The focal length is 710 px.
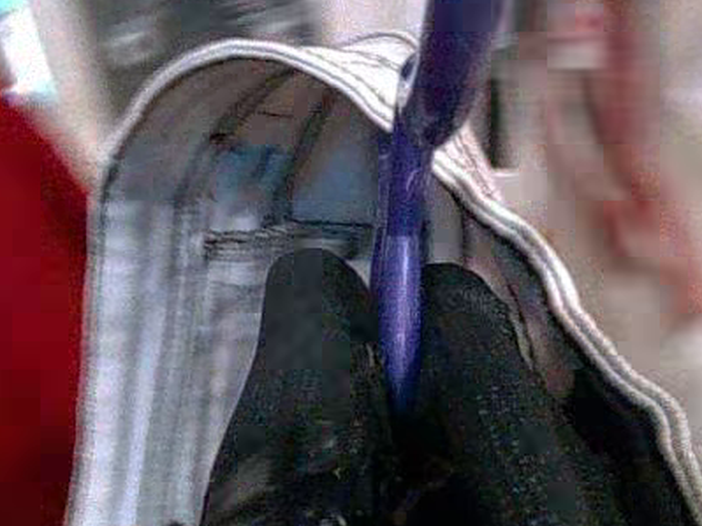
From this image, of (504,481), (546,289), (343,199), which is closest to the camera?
(504,481)

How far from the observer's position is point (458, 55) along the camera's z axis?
0.067m

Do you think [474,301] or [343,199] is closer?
[474,301]

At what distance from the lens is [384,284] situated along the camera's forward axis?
8.2 cm

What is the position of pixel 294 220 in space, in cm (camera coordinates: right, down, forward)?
(-1.2, -0.9, 15.2)

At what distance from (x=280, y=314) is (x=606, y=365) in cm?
4.1

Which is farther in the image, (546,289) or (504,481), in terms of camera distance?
(546,289)

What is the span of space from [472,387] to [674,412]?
3.5 centimetres

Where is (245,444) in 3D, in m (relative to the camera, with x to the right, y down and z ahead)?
(-0.009, 0.016, 0.064)

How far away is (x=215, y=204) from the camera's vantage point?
6.10 inches

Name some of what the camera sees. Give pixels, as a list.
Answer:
- blue hanger [437,73]

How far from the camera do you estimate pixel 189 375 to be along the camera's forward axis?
163 millimetres

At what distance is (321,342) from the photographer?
0.234ft

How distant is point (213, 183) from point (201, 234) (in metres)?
0.013

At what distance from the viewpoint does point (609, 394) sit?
0.295 feet

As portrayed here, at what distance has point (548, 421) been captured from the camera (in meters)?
0.066

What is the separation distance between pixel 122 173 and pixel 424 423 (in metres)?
0.094

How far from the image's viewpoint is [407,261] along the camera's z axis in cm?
8.2
